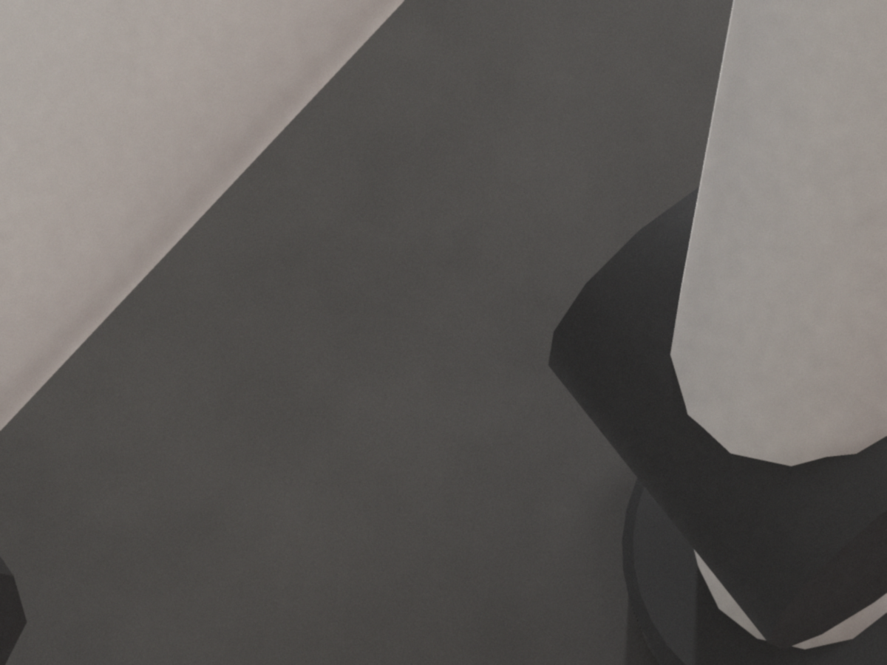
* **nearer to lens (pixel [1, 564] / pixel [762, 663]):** pixel [1, 564]
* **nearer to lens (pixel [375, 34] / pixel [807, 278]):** pixel [807, 278]
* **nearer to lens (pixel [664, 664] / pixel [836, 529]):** pixel [836, 529]
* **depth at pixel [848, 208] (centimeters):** 54.1
